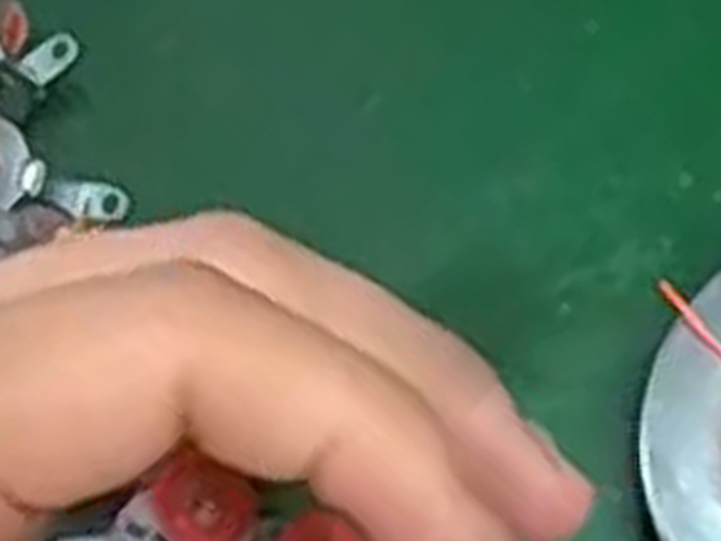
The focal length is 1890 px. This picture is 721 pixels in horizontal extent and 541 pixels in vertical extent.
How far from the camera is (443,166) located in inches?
12.31

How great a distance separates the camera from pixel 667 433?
268 mm

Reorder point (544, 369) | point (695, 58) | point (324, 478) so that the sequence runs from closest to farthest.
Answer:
point (324, 478), point (544, 369), point (695, 58)

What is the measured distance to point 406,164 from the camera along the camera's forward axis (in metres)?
0.313

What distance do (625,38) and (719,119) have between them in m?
0.022

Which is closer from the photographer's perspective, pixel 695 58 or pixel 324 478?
pixel 324 478

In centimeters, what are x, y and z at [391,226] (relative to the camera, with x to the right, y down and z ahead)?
(0.5, -0.7, 30.8)

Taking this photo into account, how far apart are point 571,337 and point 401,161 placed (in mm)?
43

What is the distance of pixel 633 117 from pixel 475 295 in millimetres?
43

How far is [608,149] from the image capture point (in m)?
0.313

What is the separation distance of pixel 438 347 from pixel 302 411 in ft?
0.086

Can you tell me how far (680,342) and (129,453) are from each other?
0.380ft

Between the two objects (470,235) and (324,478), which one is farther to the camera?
(470,235)

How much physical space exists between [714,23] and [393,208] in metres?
0.066

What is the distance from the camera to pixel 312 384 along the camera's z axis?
18.3 cm

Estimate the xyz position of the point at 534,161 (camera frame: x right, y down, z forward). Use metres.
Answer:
(0.029, -0.018, 0.313)

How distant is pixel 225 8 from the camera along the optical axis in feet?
1.071

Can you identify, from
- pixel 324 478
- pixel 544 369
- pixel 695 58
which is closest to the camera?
pixel 324 478

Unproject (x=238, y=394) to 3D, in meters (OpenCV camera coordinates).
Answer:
(-0.012, 0.012, 0.180)

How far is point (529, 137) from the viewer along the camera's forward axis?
0.315m

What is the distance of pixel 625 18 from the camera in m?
0.325

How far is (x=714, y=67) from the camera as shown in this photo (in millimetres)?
319
